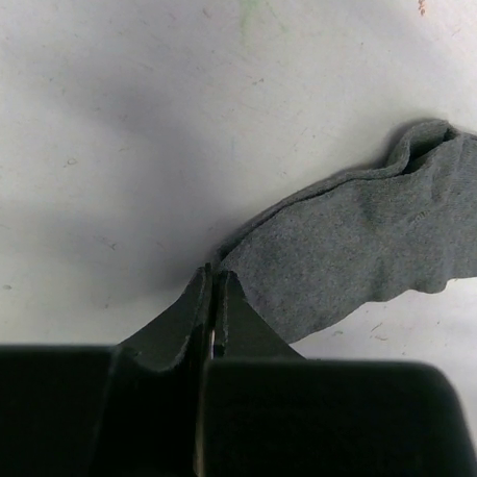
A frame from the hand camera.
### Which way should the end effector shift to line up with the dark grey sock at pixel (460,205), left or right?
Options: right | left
right

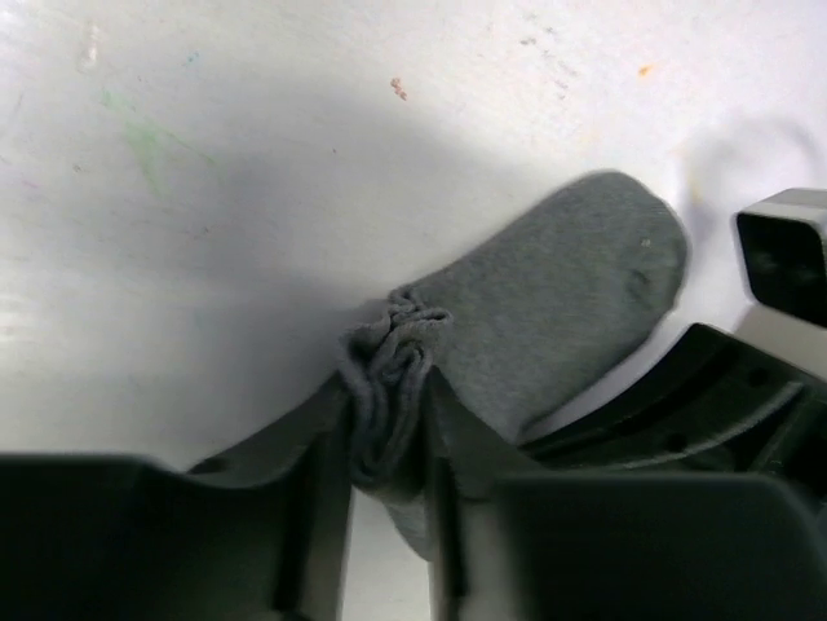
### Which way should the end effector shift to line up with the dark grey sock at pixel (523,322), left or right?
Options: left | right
right

